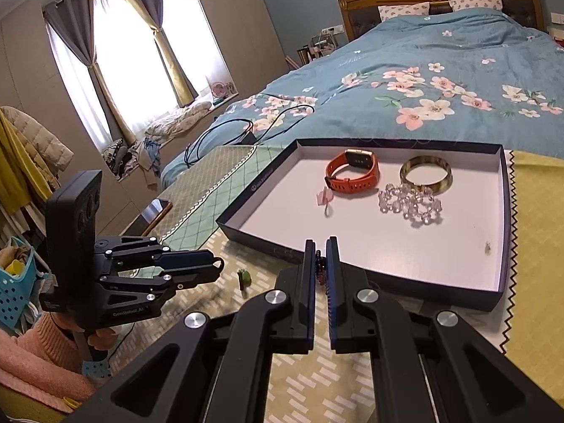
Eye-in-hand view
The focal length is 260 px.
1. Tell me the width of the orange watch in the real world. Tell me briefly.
roughly 7.0 cm
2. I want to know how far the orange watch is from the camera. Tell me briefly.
Roughly 33.4 cm from the viewpoint.
